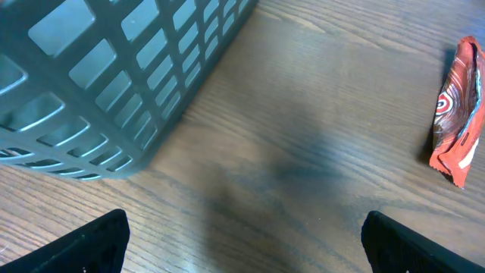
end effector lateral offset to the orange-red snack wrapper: 215 mm right.
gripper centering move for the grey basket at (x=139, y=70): 60 mm left / 44 mm up.
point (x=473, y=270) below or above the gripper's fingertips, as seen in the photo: Below.
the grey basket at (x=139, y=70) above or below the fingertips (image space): Above.
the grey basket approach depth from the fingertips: 73 mm.
